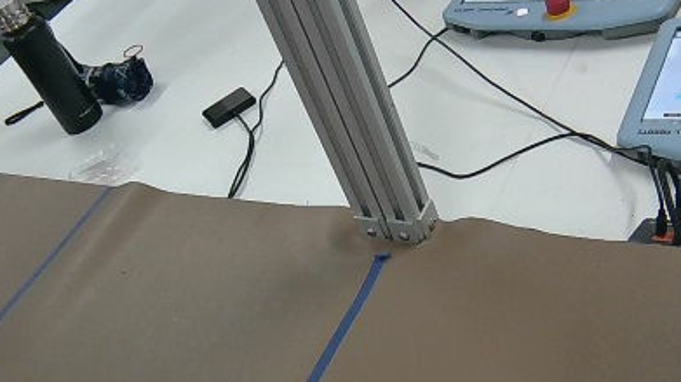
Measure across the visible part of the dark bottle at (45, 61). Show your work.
Real size ≈ 6.9 cm
Edges: (26, 75), (63, 50)
Apparent size = √((63 - 26)² + (75 - 50)²) = 45 px
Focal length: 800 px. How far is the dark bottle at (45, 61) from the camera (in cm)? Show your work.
Depth = focal length · real size / apparent size = 800 · 6.9 / 45 = 122.7 cm
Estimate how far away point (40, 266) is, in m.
0.880
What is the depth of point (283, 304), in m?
0.694
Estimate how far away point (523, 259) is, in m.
0.627
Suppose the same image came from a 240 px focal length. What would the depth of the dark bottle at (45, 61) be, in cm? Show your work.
Depth = focal length · real size / apparent size = 240 · 6.9 / 45 = 36.8 cm
